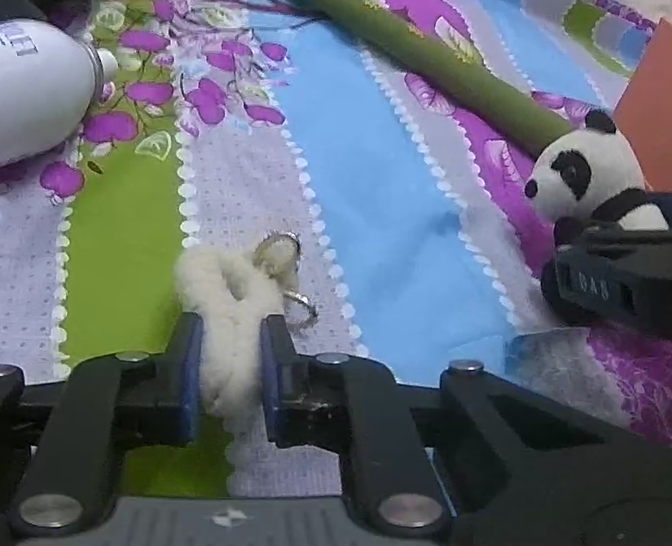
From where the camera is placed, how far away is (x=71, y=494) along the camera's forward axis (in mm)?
61

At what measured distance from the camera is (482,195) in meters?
0.322

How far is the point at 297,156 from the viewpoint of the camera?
0.283 metres

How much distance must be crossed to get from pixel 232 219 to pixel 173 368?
14.4 cm

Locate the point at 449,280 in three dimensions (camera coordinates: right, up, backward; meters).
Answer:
(0.048, -0.004, -0.256)

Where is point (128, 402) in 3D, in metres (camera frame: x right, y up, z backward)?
(-0.032, -0.021, -0.091)

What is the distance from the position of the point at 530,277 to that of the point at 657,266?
0.117m

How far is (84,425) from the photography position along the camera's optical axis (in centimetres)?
7.6

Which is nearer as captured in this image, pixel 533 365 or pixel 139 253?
pixel 139 253

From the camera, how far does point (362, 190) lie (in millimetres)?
282

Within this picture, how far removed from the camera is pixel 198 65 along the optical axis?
0.299 metres

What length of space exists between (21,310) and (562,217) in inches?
9.50

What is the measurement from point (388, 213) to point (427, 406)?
183 mm

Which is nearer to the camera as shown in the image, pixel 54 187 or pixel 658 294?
pixel 658 294

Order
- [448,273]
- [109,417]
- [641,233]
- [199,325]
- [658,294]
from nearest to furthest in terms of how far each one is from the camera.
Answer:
1. [109,417]
2. [199,325]
3. [658,294]
4. [641,233]
5. [448,273]

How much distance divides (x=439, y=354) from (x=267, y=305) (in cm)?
9.0

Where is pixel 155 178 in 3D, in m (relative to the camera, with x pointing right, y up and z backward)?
(-0.075, 0.039, -0.245)

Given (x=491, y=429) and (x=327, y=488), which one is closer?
(x=491, y=429)

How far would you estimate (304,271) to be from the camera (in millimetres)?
234

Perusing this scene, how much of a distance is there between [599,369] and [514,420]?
18.5cm

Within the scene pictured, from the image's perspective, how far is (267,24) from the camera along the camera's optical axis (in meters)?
0.378

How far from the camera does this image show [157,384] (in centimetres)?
9.8

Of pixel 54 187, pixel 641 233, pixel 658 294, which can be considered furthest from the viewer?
pixel 54 187
